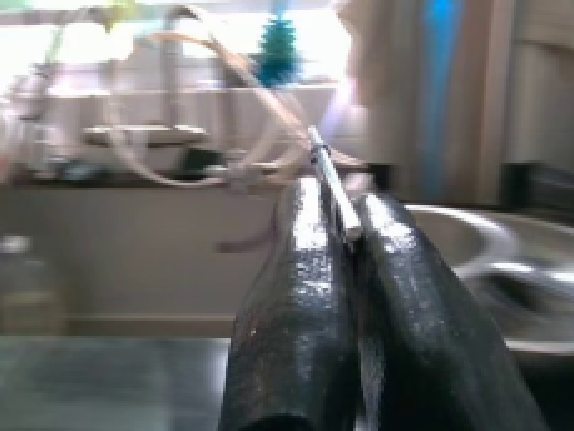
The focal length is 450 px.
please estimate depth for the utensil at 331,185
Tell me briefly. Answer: Roughly 3.8 in from the viewpoint.
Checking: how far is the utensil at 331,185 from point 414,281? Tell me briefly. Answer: Somewhere around 1.5 in.
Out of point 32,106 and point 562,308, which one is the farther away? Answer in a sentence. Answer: It would be point 32,106.
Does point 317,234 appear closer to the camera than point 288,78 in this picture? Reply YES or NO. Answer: YES.
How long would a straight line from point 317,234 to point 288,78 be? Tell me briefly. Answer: Approximately 18.3 in.
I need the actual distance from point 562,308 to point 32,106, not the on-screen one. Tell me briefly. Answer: Around 28.6 in, point to point.
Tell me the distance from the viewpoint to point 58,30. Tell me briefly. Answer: 25.9 in or so.
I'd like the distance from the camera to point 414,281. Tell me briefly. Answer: About 2.5 in.
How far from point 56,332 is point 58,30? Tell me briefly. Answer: Close to 18.2 in.
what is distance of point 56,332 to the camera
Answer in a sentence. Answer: It's 26.4 in away.
